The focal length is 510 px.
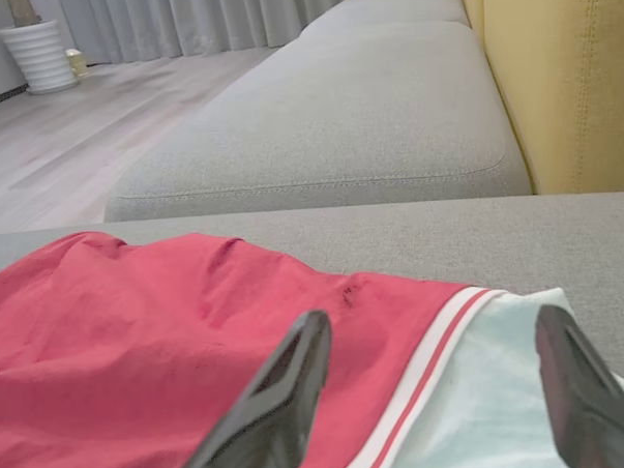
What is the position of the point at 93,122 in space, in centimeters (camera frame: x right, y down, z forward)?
(-96.5, -49.5, 262.2)

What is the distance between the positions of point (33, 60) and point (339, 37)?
8.917ft

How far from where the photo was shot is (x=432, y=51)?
3.480 ft

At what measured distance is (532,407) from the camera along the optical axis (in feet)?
0.666

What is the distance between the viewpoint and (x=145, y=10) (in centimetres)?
399.6

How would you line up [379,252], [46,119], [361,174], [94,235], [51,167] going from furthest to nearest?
[46,119]
[51,167]
[361,174]
[94,235]
[379,252]

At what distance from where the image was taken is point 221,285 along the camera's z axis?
0.305 m

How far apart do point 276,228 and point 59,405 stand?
22.5cm

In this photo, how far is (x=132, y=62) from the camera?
408.7cm

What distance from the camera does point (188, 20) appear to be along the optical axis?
3.962 m

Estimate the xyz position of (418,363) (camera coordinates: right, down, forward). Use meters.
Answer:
(0.048, 0.059, 0.224)

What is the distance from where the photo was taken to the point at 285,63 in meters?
1.168

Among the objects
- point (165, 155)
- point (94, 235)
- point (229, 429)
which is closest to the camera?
point (229, 429)

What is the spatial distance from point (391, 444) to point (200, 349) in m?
0.102

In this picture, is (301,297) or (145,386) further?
(301,297)

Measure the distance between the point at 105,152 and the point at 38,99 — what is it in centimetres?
151.3

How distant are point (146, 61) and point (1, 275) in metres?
4.040

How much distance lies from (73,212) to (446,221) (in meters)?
1.475

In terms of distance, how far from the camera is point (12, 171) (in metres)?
2.150

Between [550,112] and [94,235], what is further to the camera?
[550,112]

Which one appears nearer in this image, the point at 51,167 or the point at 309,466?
the point at 309,466

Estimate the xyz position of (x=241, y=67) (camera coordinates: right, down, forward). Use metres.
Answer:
(-0.398, -0.990, 3.324)

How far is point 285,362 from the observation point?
9.7 cm
